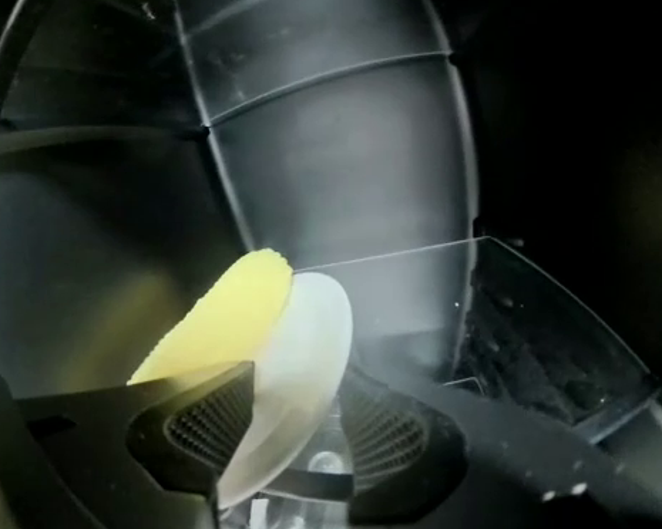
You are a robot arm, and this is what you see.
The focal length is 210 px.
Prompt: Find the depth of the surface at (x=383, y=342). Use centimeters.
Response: 33 cm

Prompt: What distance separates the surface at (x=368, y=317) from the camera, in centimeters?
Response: 31 cm

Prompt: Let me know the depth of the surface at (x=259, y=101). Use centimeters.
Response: 19 cm

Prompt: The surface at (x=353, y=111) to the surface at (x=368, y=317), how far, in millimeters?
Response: 265 mm

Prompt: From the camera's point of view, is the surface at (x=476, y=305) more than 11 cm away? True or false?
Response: true

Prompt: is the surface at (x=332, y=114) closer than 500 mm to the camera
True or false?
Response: true

